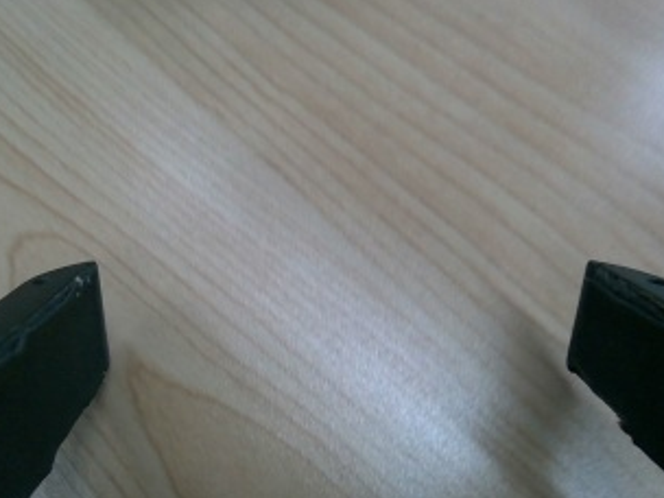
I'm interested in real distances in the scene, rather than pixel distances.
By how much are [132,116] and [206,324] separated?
0.205ft

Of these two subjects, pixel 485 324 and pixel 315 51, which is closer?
pixel 485 324

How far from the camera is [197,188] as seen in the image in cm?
11.6

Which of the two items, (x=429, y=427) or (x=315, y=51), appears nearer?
(x=429, y=427)

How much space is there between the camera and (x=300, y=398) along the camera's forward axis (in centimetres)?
9.7

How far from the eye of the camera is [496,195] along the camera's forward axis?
12.3 centimetres

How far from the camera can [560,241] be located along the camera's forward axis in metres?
0.119

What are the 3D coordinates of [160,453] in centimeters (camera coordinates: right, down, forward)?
(-3.3, 4.0, 9.0)

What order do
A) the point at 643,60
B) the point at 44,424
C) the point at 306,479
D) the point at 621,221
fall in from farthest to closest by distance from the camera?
the point at 643,60 → the point at 621,221 → the point at 306,479 → the point at 44,424

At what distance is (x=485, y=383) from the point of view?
10.3cm

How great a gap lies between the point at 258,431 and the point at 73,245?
6.0 cm

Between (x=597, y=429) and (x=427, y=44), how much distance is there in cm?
11.1

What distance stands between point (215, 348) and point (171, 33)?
9.7 cm

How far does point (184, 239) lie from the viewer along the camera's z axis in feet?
0.360

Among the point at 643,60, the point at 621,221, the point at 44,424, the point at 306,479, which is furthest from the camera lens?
the point at 643,60

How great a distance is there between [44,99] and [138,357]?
3.12 inches

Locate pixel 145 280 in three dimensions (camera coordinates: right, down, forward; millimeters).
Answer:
(-42, 7, 104)

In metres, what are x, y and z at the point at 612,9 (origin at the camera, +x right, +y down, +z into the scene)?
(0.090, -0.077, 0.160)

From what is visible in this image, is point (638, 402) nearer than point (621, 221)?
Yes

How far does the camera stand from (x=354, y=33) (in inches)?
5.71

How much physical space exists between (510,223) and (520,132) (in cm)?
3.0

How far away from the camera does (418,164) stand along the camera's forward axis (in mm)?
126

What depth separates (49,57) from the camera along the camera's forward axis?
0.428ft
